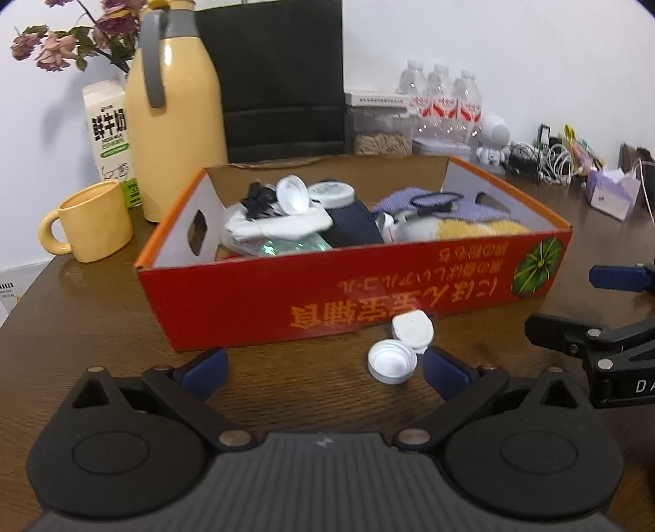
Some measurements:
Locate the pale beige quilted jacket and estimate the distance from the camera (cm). I don't see a pale beige quilted jacket.
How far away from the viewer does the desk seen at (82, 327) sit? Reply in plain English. The desk seen at (82, 327) appears at a camera distance of 20.7cm.
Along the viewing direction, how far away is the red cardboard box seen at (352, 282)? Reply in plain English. From the lens, the red cardboard box seen at (352, 282) is about 17.7cm away.
